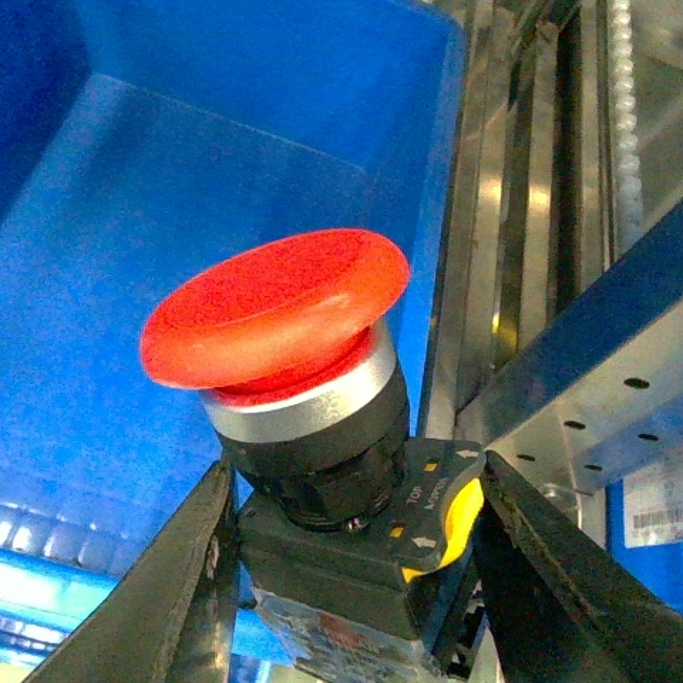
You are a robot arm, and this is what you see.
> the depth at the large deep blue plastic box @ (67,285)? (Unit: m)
Approximately 0.432m.
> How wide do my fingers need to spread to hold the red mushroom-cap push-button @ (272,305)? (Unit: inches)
1.3in or so.
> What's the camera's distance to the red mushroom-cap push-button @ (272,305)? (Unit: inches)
The depth is 2.7in.
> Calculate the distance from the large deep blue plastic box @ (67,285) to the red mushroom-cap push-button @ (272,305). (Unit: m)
approx 0.408m
